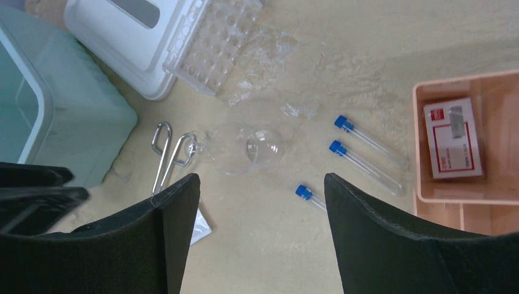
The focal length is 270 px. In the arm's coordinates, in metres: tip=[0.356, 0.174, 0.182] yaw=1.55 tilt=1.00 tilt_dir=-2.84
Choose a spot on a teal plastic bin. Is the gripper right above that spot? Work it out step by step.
Teal plastic bin: at (69, 117)
Going straight down, the gripper lands at: (328, 168)
Offset right in the image ~ -0.288 m
Offset up in the image ~ 0.060 m
Image right, in the arm's axes = (cos(yaw), sin(yaw)) = (cos(1.55), sin(1.55)) = (0.021, 1.000)
Image up, in the arm's axes = (-sin(yaw), cos(yaw)) = (-1.000, 0.021)
Move = offset right * image right + offset up * image up = -0.288 * (0.021, 1.000) + 0.060 * (-1.000, 0.021) = (-0.066, -0.287) m
New position = tip + move = (0.356, 0.174) + (-0.066, -0.287) = (0.290, -0.113) m
Distance to move = sqrt((-0.066)**2 + (-0.287)**2) = 0.294 m
Lined up (within 0.02 m)? 0.294 >= 0.02, so no
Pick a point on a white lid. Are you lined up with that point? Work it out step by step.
White lid: at (126, 29)
Going straight down, the gripper lands at: (328, 168)
Offset right in the image ~ -0.304 m
Offset up in the image ~ 0.212 m
Image right, in the arm's axes = (cos(yaw), sin(yaw)) = (cos(1.55), sin(1.55)) = (0.021, 1.000)
Image up, in the arm's axes = (-sin(yaw), cos(yaw)) = (-1.000, 0.021)
Move = offset right * image right + offset up * image up = -0.304 * (0.021, 1.000) + 0.212 * (-1.000, 0.021) = (-0.218, -0.300) m
New position = tip + move = (0.356, 0.174) + (-0.218, -0.300) = (0.138, -0.126) m
Distance to move = sqrt((-0.218)**2 + (-0.300)**2) = 0.371 m
Lined up (within 0.02 m)? 0.371 >= 0.02, so no
